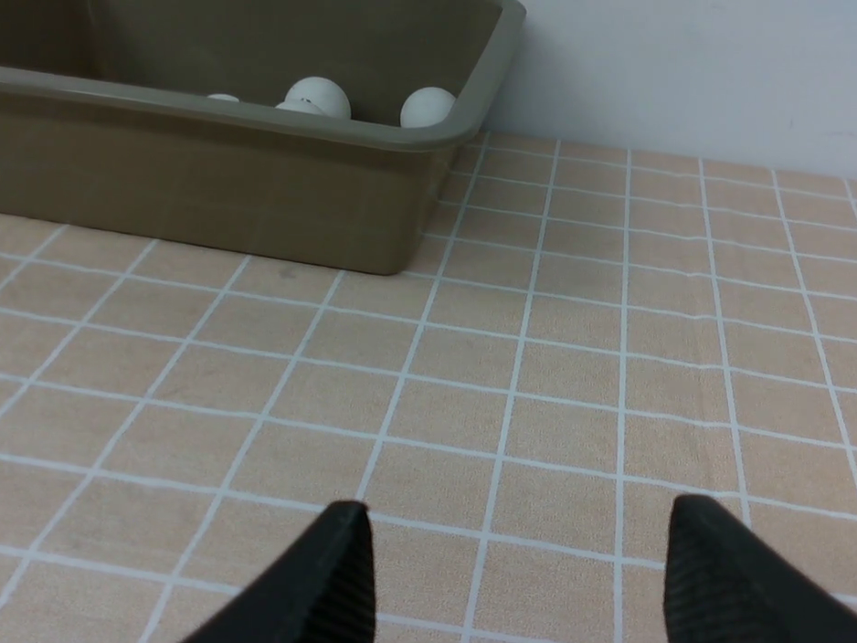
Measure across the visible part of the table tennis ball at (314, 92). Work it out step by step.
True size: about 3.5 cm
Edges: (294, 85), (349, 104)
Apparent size = sqrt((349 - 294)^2 + (104 - 85)^2) = 58 px
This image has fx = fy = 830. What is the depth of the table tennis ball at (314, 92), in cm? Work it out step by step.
Depth = focal length * true size / apparent size = 830 * 3.5 / 58 = 50.1 cm
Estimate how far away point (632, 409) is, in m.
0.354
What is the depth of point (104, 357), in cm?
35.0
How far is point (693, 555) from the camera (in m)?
0.104
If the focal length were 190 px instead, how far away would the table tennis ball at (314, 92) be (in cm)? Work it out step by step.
Depth = focal length * true size / apparent size = 190 * 3.5 / 58 = 11.5 cm
